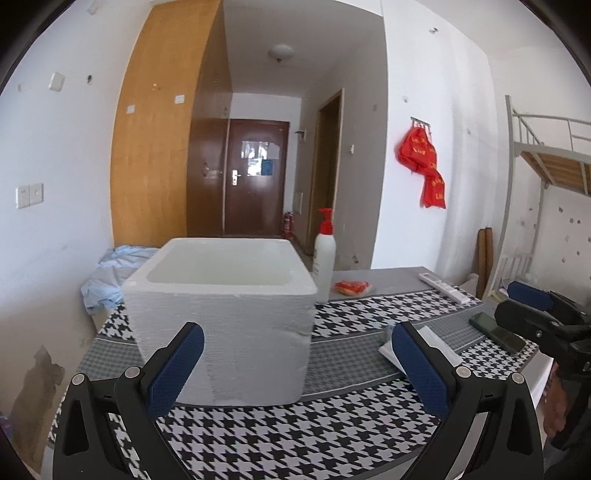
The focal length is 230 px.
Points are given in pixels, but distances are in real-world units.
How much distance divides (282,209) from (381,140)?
107.60 inches

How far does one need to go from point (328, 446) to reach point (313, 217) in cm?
290.6

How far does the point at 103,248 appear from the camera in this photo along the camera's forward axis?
3.562 ft

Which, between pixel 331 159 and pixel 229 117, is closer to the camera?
pixel 331 159

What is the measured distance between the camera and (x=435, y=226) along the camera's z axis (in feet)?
5.35

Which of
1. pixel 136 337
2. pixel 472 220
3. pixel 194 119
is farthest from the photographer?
pixel 472 220

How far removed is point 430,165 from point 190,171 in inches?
64.73

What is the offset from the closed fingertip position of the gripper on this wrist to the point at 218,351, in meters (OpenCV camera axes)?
(-0.073, 0.053, 0.059)

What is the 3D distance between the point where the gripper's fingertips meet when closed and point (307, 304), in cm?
6.3

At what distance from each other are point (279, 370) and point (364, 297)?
1.176 feet

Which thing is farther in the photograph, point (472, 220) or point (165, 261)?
point (472, 220)

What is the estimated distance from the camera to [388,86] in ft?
3.85

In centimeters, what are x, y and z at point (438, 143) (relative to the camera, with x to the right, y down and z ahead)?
(112.3, -90.5, 139.1)

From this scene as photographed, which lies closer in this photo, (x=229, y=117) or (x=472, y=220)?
(x=472, y=220)

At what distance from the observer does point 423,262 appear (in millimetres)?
1723

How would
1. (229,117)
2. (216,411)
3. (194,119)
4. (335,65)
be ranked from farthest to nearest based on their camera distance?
(229,117)
(335,65)
(194,119)
(216,411)

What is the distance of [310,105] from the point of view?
288.8 centimetres

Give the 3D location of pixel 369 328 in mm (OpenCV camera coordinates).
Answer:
(139, 138, 405)

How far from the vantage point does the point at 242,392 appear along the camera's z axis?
8.51 inches

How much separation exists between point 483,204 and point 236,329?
2.56 metres

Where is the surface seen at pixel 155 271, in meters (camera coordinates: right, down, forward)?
(-0.150, 0.015, 0.207)

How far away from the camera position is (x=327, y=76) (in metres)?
2.18

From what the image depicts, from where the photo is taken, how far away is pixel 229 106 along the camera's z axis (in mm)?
2965

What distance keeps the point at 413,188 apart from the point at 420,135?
1.333ft

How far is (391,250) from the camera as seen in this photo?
5.250 ft

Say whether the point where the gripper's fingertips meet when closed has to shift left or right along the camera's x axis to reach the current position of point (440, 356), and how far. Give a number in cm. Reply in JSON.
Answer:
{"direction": "right", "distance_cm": 5.9}

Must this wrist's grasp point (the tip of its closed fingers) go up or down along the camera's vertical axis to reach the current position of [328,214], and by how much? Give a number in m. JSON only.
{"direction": "up", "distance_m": 0.120}
